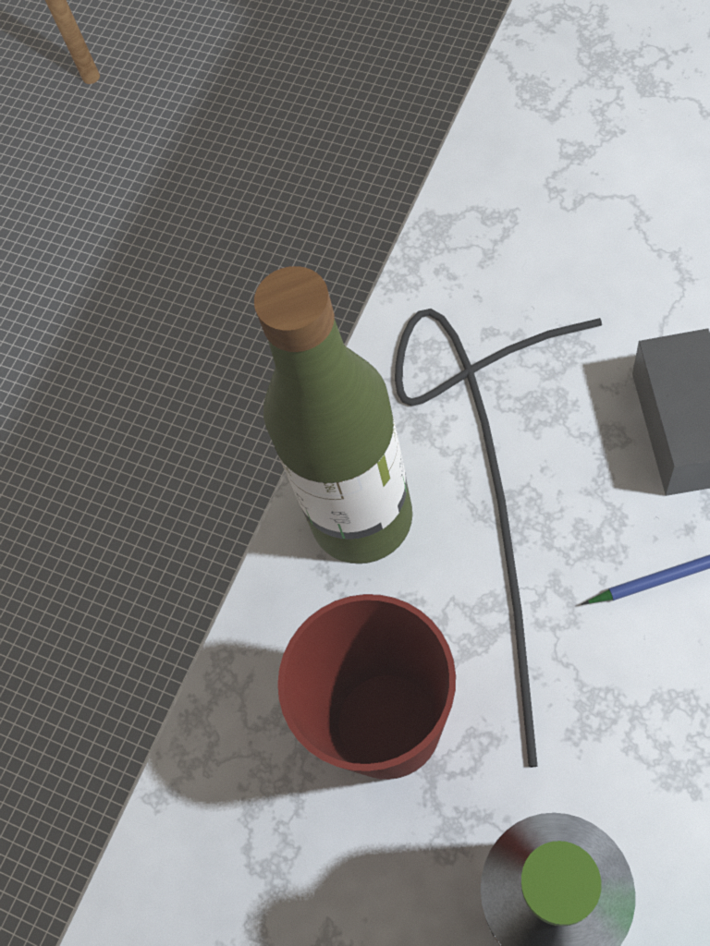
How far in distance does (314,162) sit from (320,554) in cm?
114.7

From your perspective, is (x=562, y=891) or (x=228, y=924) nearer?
(x=562, y=891)

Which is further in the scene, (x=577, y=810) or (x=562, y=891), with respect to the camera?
(x=577, y=810)

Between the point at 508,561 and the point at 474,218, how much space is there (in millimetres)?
236

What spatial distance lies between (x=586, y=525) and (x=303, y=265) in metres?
1.042

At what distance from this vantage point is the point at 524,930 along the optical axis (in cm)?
45.8

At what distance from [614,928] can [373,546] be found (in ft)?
0.798

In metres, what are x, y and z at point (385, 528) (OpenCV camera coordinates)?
(0.017, 0.030, 0.623)

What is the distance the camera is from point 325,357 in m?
0.481

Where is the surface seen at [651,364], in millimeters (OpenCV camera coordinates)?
(164, -60, 641)

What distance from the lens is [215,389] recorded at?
155.5 centimetres

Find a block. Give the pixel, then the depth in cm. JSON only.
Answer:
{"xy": [677, 406], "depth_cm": 62.8}

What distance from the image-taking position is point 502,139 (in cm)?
76.7

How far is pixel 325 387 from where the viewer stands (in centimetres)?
49.8

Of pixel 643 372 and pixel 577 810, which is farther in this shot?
pixel 643 372

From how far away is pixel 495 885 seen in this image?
472mm

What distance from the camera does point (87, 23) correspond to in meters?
1.866

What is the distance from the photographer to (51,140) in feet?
5.818
